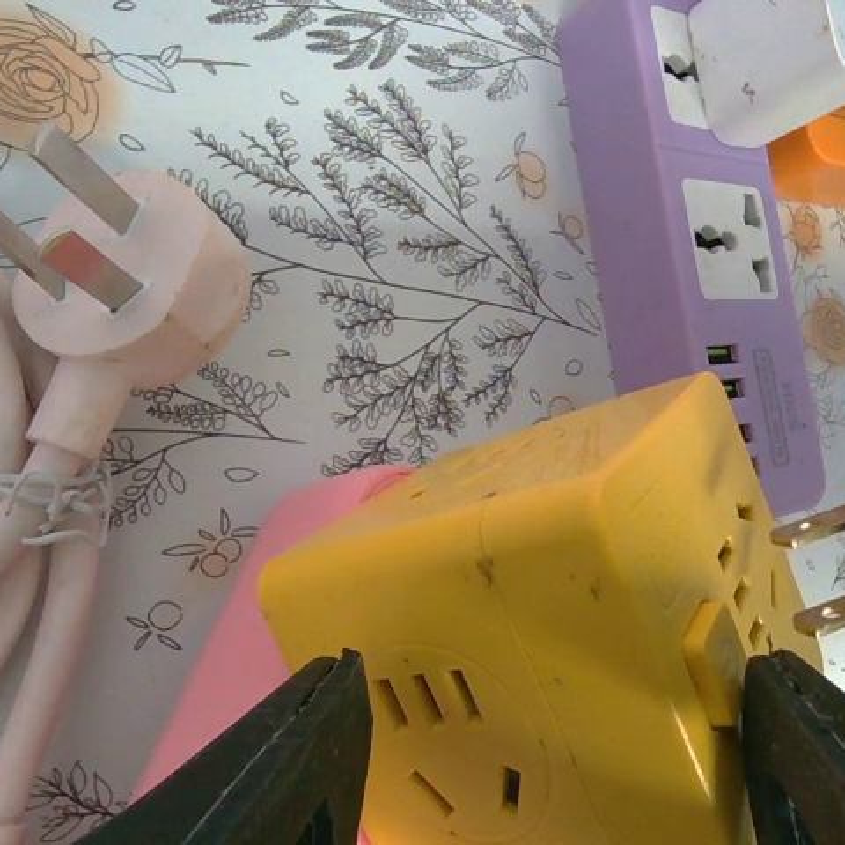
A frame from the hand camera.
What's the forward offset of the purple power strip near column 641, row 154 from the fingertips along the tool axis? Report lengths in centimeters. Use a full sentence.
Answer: The forward offset of the purple power strip near column 641, row 154 from the gripper's fingertips along the tool axis is 14.4 cm.
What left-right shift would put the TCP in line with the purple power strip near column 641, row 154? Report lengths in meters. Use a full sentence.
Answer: Relative to the jaws, the side-to-side position of the purple power strip near column 641, row 154 is 0.024 m right.
